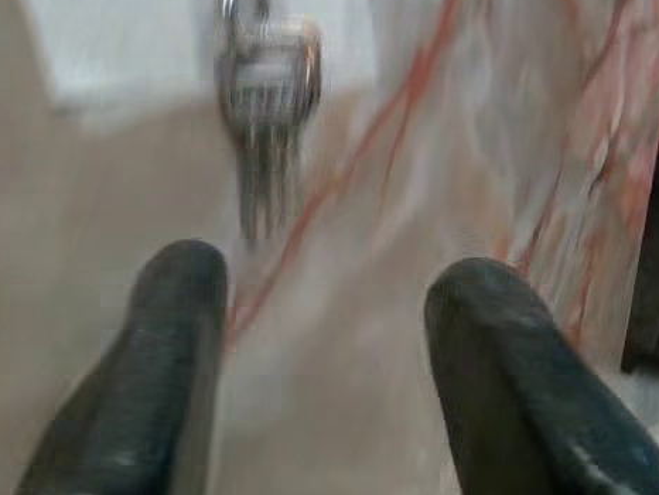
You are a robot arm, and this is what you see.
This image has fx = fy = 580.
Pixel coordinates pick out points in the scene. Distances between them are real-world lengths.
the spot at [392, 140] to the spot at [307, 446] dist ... 0.102 m.
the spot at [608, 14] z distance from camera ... 0.316 m.
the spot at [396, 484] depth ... 0.249 m.
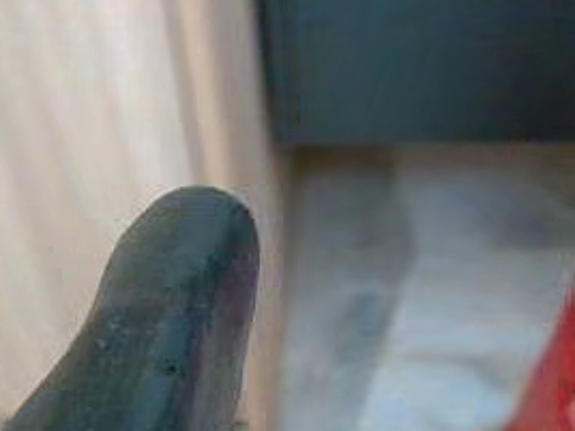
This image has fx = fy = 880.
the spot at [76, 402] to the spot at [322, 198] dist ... 0.907 m.
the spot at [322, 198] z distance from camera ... 0.971 m.
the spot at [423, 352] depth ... 0.807 m.
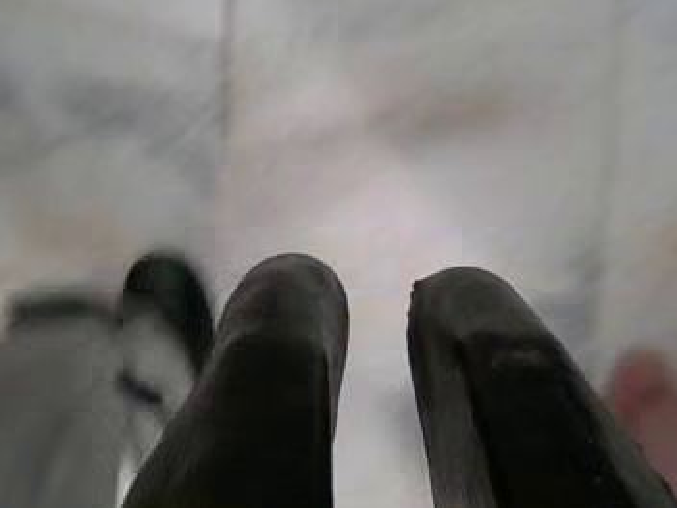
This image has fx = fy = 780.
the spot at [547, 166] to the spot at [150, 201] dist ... 0.323 m.
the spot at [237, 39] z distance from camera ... 0.613 m.
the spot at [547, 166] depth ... 0.641 m.
